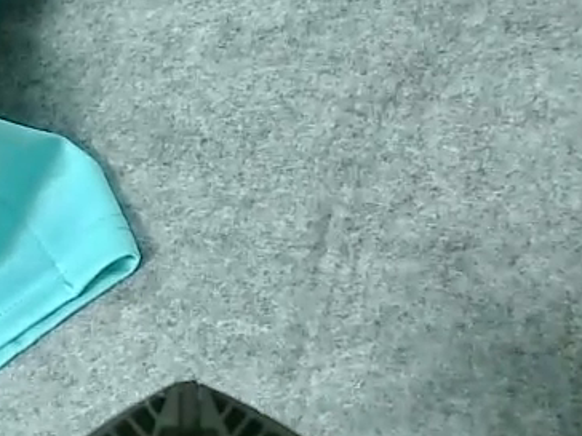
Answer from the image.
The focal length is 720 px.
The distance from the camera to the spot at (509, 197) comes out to 23.6 centimetres.
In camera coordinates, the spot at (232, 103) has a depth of 26.5 centimetres.
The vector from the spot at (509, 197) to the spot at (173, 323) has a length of 11.7 centimetres.
